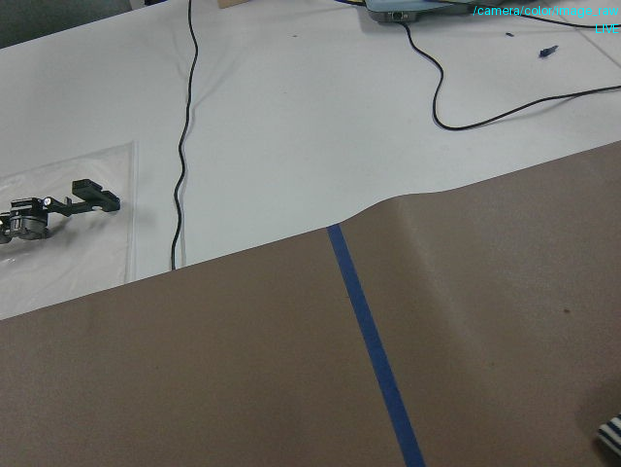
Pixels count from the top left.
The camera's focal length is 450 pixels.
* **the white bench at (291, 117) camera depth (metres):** 0.598
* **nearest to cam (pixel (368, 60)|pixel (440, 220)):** pixel (440, 220)
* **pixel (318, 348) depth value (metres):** 0.294
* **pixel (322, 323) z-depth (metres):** 0.303
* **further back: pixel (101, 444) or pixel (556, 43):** pixel (556, 43)
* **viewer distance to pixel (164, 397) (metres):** 0.292
